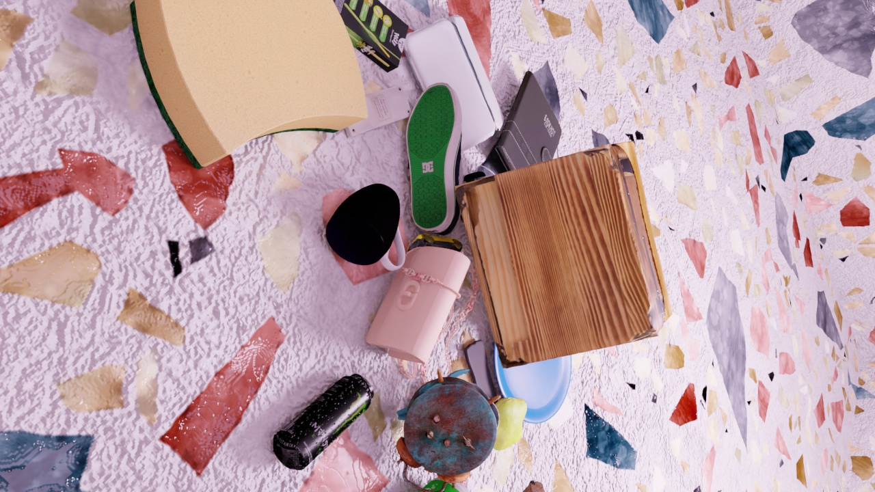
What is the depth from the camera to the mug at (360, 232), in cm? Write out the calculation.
Opposite edges: (367, 185), (367, 265)
Actual span across the line of sight: about 10.8 cm
Span in the image = 265 - 185 = 80 px
Focal length: about 630 px
Depth = focal length * actual span / span in the image = 630 * 10.8 / 80 = 85.0 cm
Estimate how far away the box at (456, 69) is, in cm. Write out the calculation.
Opposite edges: (430, 25), (483, 142)
Actual span across the line of sight: about 21.5 cm
Span in the image = sqrt((483 - 430)^2 + (142 - 25)^2) = 128 px
Depth = focal length * actual span / span in the image = 630 * 21.5 / 128 = 105.8 cm
